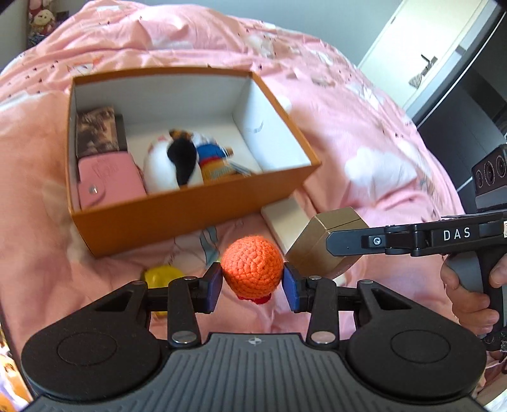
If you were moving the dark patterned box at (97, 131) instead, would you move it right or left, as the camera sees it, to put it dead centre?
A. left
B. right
B. right
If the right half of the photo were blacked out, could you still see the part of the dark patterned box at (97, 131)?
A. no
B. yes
B. yes
